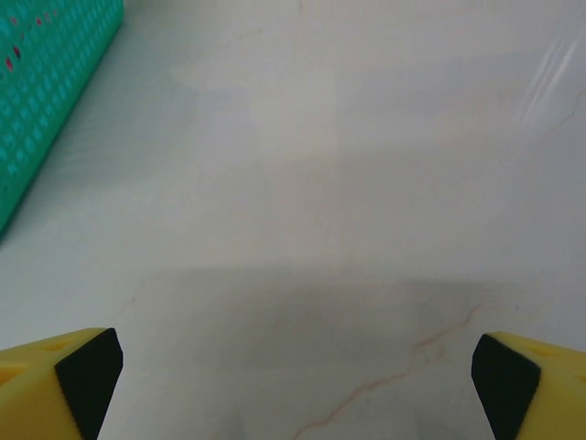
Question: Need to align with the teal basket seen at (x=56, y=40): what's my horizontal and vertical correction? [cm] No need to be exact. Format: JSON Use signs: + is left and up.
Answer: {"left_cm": 16, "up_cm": 7}

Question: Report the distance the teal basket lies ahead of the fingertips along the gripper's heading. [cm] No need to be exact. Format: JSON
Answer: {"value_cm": 19}

